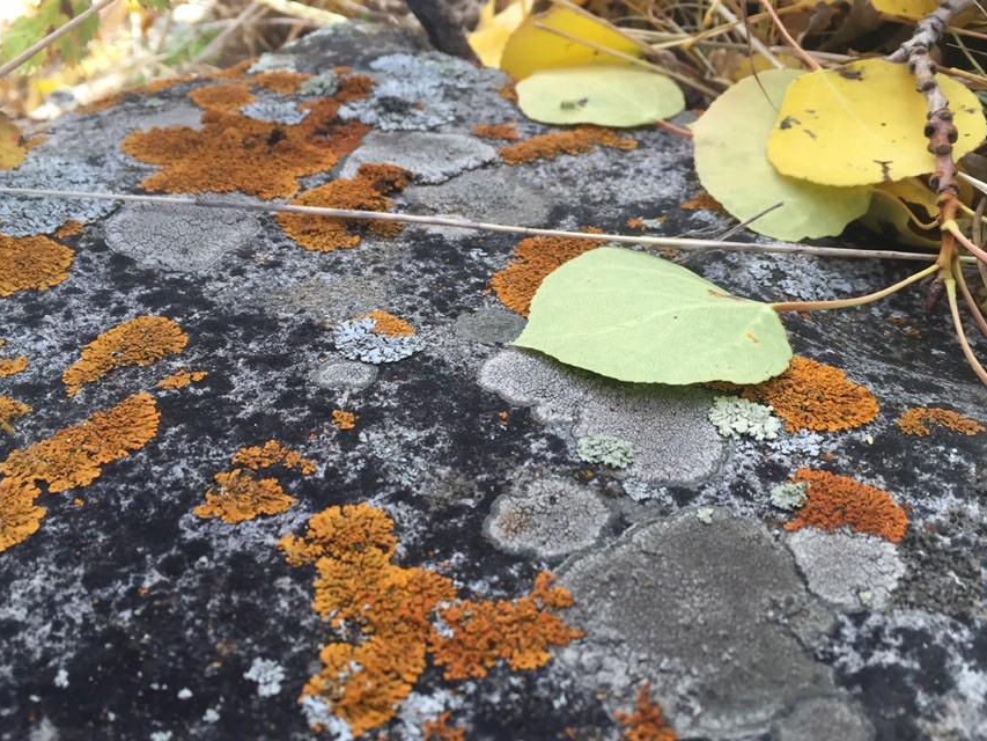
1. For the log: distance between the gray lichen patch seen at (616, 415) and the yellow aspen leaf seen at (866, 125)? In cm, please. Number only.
9.1
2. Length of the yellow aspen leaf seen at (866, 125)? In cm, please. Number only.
4.5
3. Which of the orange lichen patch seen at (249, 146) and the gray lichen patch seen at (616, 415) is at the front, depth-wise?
gray lichen patch
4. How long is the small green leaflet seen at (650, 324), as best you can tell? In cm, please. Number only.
4.8
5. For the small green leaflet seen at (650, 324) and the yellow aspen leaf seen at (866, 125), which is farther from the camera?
yellow aspen leaf
